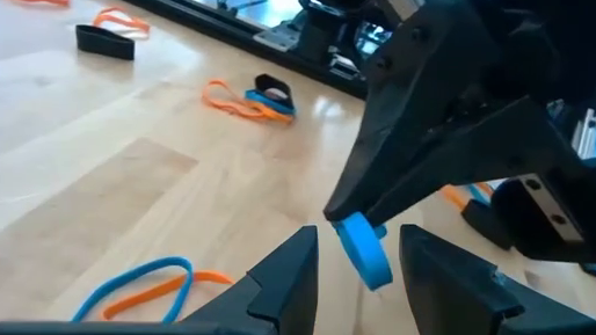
How far away from the viewer does the spot at pixel 253,68 sit?
49.2 centimeters
Is the spot at pixel 37,121 or is the spot at pixel 189,117 the farther one from the camera?
the spot at pixel 189,117
If I'm looking through this camera, how far away is the spot at pixel 227,106?
38.0 centimeters
Is it the case that the spot at pixel 409,231 lies farther from the camera than the spot at pixel 38,285? Reply YES or NO.
NO
What's the depth to the spot at pixel 459,148?
12.4 centimeters
